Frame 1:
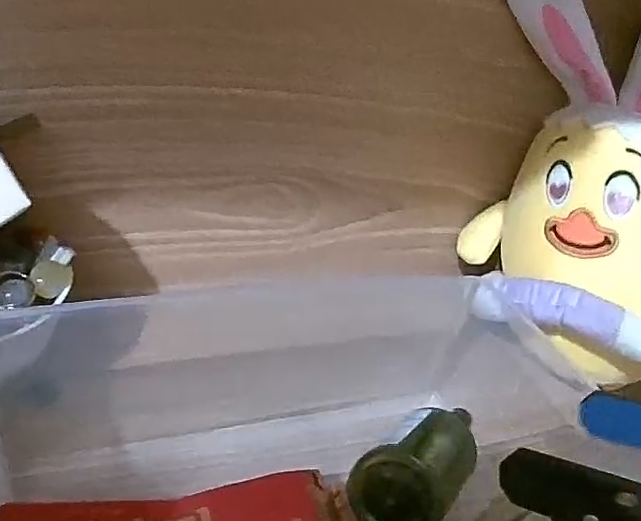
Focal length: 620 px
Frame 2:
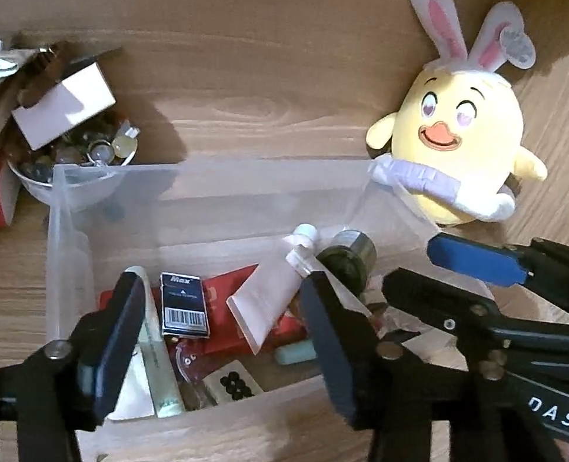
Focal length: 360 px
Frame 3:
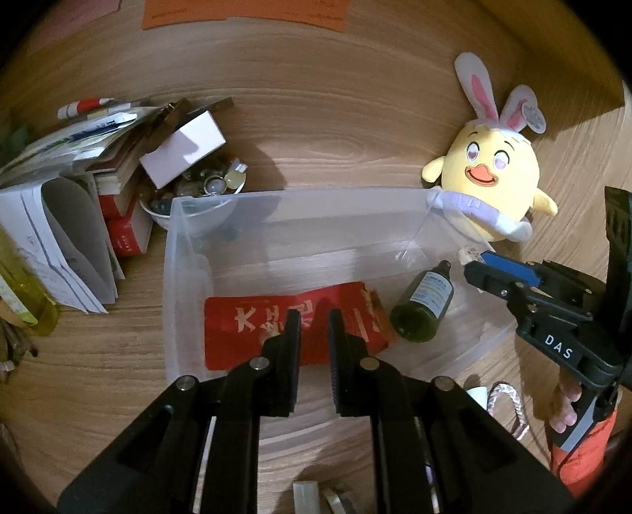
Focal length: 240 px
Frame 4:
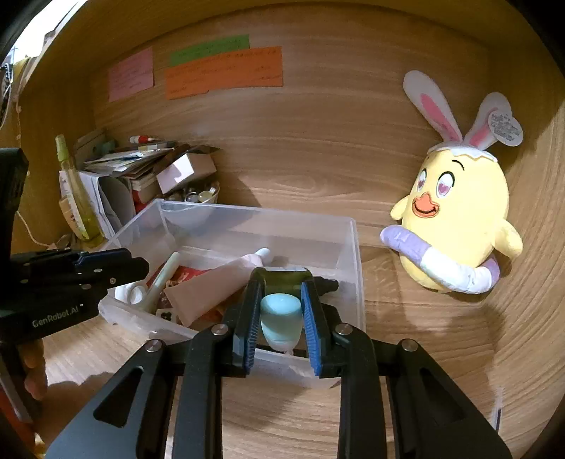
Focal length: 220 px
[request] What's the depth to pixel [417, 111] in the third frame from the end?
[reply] 35.7 centimetres
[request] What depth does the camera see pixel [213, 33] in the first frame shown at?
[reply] 31.5 centimetres
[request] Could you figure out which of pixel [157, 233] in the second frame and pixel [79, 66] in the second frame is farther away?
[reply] pixel [157, 233] in the second frame
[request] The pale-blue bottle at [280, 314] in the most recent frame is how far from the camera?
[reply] 10.0 centimetres
